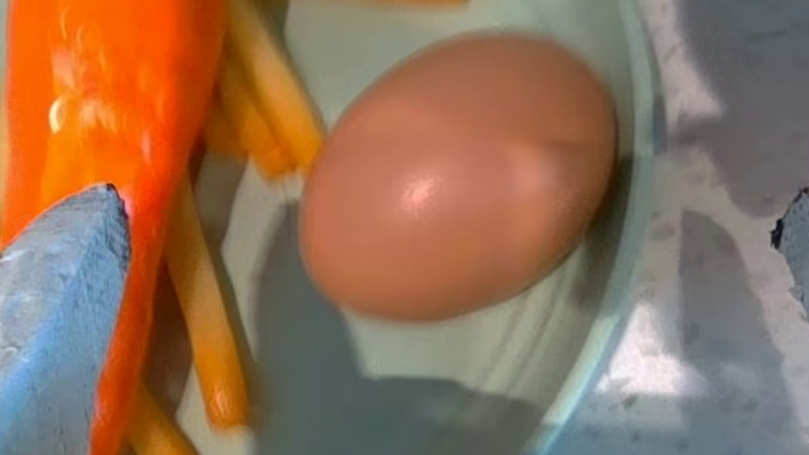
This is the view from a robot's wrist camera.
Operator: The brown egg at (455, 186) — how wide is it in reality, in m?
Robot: Around 0.061 metres.
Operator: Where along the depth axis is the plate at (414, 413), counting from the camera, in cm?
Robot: Around 16.6 centimetres.
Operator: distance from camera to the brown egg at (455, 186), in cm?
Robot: Around 14.2 centimetres.
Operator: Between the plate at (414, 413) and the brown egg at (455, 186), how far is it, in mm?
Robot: Around 48 millimetres.
